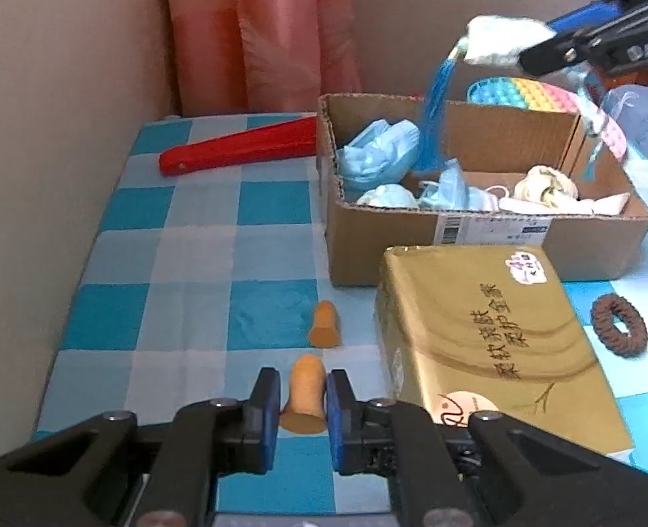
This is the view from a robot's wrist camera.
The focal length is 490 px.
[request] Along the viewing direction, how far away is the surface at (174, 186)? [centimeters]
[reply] 39.4 cm
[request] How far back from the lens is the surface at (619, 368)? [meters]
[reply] 0.268 m
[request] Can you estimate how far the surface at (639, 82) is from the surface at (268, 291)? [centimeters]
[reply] 114.9 cm
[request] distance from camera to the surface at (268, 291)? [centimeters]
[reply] 31.2 cm
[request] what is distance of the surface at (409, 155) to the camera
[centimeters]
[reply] 35.0 cm
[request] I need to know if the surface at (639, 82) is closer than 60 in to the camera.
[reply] yep
